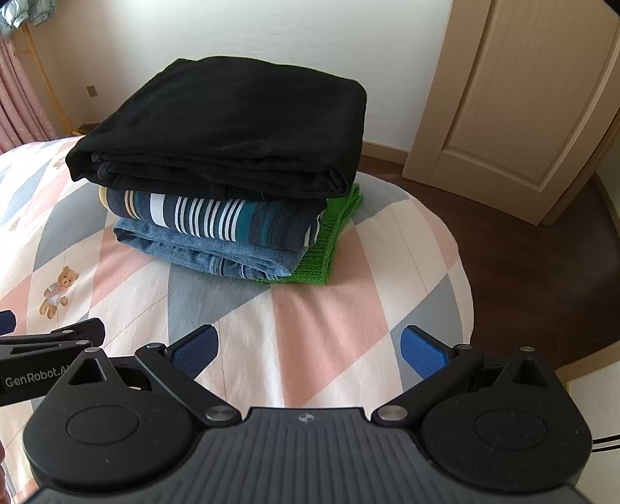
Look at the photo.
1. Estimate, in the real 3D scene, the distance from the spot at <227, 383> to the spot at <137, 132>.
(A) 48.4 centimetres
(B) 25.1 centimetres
B
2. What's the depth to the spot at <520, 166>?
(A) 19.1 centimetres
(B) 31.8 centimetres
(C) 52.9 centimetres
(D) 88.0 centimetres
D
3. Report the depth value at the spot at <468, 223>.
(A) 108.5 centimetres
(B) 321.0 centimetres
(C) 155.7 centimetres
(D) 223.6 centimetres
A
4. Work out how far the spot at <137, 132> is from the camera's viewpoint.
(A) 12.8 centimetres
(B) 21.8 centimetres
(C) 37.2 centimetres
B
